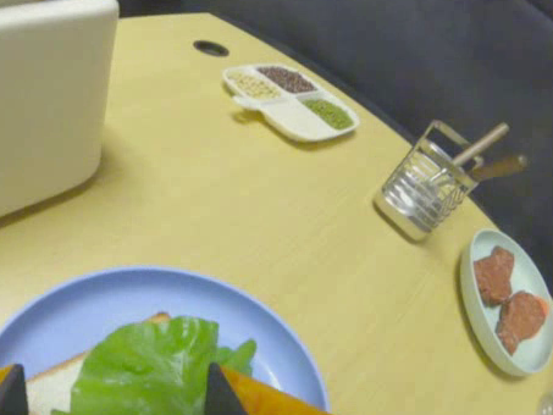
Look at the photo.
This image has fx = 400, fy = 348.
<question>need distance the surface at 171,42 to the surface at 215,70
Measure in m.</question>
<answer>0.098 metres</answer>
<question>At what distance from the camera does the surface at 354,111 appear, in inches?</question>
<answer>23.2 inches</answer>
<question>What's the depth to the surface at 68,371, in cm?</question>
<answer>16.4 centimetres</answer>
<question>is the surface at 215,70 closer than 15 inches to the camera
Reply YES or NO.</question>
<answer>NO</answer>
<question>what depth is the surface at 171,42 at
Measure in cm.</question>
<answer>53.6 centimetres</answer>
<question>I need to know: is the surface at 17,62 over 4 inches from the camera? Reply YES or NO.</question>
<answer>YES</answer>
